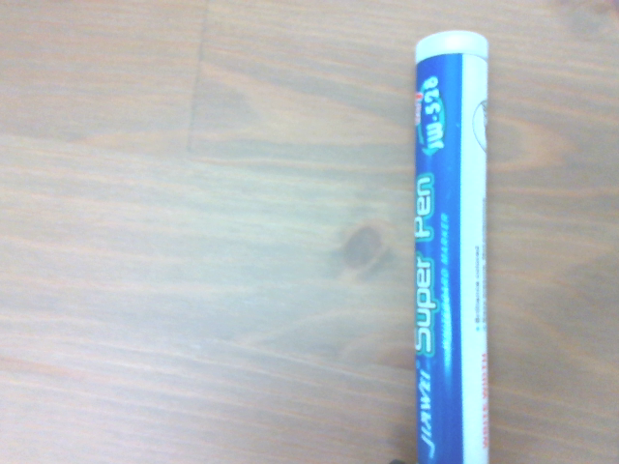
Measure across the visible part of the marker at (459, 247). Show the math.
Actual size: about 1.6 cm
Edges: (415, 247), (486, 247)
Size in pixels = 486 - 415 = 71 px
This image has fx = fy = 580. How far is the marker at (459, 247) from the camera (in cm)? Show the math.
Distance = focal length * actual size / size in pixels = 580 * 1.6 / 71 = 13.1 cm
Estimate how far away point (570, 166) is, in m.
0.150
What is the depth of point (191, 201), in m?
0.154
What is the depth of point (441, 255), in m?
0.135
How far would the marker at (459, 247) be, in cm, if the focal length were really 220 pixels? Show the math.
Distance = focal length * actual size / size in pixels = 220 * 1.6 / 71 = 5.0 cm
